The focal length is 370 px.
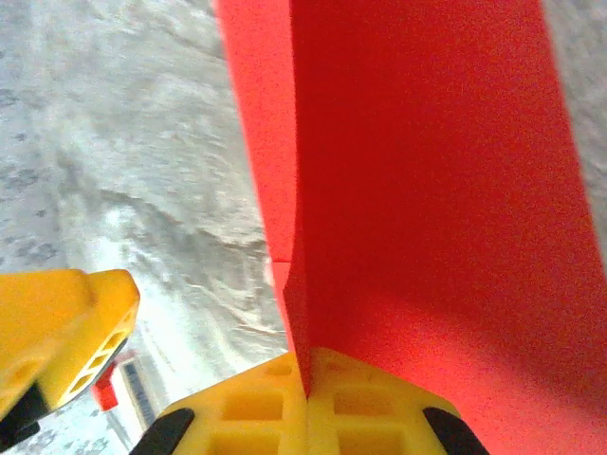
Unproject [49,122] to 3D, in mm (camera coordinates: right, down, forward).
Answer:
(-295, -122, 424)

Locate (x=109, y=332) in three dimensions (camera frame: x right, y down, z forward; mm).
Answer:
(-82, 44, 154)

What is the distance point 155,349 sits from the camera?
31.2cm

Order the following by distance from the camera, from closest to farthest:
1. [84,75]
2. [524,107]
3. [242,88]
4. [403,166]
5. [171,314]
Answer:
[524,107], [403,166], [242,88], [171,314], [84,75]

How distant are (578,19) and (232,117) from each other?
0.381ft

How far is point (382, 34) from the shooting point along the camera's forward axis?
0.304 ft

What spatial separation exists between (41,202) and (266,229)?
1.801 ft

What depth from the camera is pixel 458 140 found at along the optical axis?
0.085 meters

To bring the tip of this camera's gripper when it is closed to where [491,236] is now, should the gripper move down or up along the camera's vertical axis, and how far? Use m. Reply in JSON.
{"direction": "up", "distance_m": 0.033}

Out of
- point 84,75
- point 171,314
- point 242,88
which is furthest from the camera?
point 84,75

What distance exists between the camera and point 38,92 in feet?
1.412

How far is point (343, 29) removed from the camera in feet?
0.331

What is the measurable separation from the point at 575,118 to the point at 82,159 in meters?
0.388

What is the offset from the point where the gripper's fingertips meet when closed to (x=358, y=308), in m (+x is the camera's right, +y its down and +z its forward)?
(0.016, -0.010, 0.023)

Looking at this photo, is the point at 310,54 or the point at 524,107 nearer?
the point at 524,107

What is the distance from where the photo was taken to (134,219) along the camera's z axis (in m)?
0.274

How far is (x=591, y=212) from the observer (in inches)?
2.77

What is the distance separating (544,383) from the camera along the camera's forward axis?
83 mm

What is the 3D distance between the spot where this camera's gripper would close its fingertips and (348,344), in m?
0.032

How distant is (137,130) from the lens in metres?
0.231

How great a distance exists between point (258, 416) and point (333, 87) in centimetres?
8.7

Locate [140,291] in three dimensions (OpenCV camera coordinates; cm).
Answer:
(-13.5, 5.2, 30.3)

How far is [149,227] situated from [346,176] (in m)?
0.187

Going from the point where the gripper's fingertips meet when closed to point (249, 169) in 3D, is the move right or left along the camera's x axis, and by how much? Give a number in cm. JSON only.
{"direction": "left", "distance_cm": 2.3}

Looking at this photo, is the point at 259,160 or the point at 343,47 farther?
the point at 259,160

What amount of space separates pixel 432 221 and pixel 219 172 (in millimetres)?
106

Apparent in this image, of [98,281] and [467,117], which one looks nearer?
[467,117]
